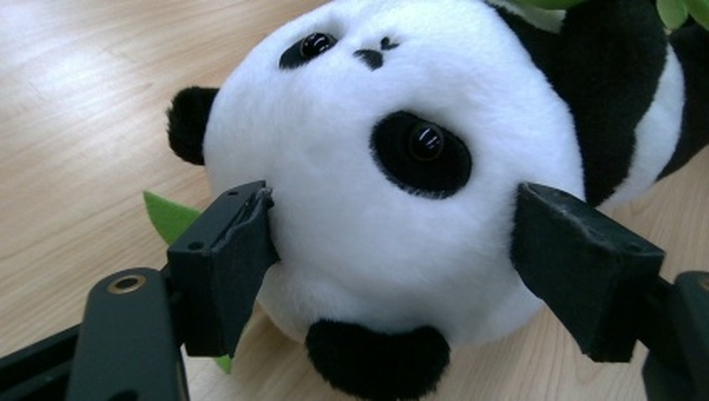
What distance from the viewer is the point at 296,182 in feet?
0.33

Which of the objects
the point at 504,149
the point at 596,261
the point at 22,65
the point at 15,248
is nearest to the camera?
the point at 596,261

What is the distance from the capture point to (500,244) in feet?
0.31

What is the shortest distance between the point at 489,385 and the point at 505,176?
0.349ft

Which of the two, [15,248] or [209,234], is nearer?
[209,234]

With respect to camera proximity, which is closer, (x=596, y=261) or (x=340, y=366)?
(x=596, y=261)

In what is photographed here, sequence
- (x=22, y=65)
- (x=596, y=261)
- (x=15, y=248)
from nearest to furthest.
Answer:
(x=596, y=261) → (x=15, y=248) → (x=22, y=65)

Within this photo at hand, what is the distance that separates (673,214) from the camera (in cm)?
24.1

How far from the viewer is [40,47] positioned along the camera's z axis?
23.1 centimetres

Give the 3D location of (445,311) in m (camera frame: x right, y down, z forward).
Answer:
(0.028, 0.034, 0.113)

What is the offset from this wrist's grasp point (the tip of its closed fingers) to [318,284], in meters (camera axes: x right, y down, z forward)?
(-0.021, 0.025, 0.003)

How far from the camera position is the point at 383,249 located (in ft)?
0.35

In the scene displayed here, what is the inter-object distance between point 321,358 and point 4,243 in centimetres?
15.0

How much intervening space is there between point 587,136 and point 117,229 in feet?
0.63

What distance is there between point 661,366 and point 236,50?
0.28 meters

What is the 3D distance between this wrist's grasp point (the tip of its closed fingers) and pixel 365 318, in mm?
35

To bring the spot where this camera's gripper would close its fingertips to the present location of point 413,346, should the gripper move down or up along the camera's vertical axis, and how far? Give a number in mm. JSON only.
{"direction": "down", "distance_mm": 42}

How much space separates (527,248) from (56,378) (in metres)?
0.10

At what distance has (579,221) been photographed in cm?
7.4

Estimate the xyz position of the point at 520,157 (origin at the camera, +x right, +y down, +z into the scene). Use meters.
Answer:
(0.043, -0.011, 0.094)

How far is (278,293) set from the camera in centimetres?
10.7

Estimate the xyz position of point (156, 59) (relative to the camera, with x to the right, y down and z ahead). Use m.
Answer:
(-0.134, -0.096, 0.243)

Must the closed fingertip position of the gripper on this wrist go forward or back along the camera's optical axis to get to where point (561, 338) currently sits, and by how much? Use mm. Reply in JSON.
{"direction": "forward", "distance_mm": 61}

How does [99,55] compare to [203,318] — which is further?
[99,55]

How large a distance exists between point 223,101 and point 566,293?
11.2 cm

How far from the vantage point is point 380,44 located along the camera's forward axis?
0.11 meters

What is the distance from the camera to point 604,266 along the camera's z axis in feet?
0.22
